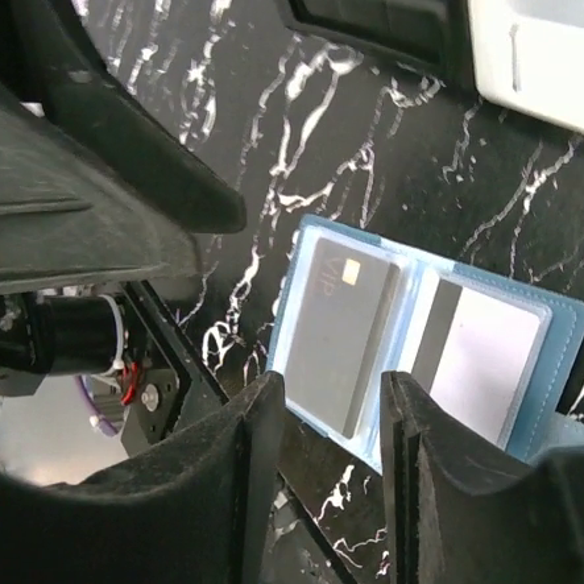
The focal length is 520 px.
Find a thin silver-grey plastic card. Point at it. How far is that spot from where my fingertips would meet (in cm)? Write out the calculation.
Where the fingertips would meet: pixel (331, 379), depth ≈ 14.9 cm
Thin silver-grey plastic card: pixel (351, 284), depth ≈ 24.5 cm
Ahead = object depth − fingertip depth = 24.5 − 14.9 = 9.6 cm
Right of the fingertips ≈ 0.4 cm
Down from the fingertips ≈ -3.4 cm
Straight-line distance = √(ahead² + right² + down²) = √(9.6² + 0.4² + (-3.4)²) = 10.2 cm
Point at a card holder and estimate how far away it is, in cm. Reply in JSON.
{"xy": [372, 306], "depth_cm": 23.6}
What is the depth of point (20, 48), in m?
0.18
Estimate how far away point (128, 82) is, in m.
0.43
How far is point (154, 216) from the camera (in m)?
0.15
